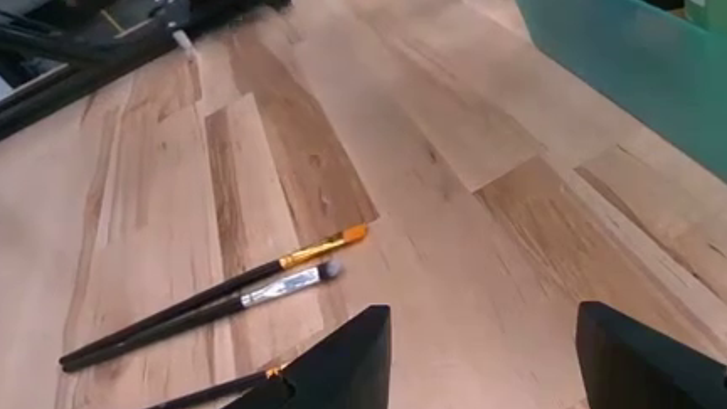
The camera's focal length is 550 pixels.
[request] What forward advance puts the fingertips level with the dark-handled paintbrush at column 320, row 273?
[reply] 5.5 inches
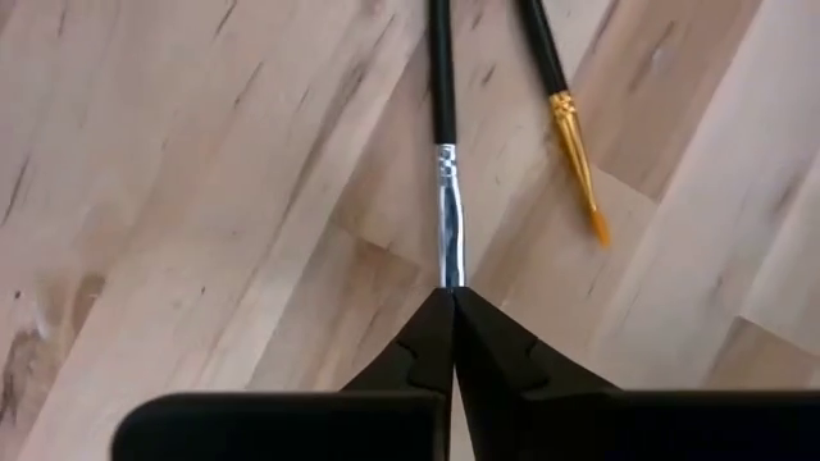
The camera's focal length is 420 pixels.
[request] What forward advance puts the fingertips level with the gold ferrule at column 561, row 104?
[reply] 1.1 inches
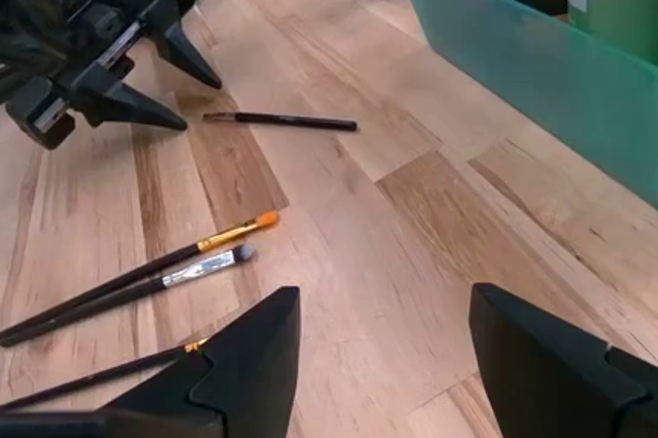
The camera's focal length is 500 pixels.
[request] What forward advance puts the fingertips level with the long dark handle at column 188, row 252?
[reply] 6.1 inches
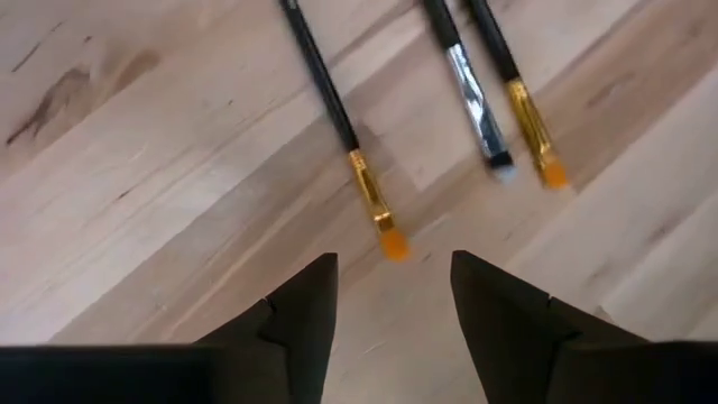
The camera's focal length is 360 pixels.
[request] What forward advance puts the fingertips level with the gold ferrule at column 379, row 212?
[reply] 1.0 inches
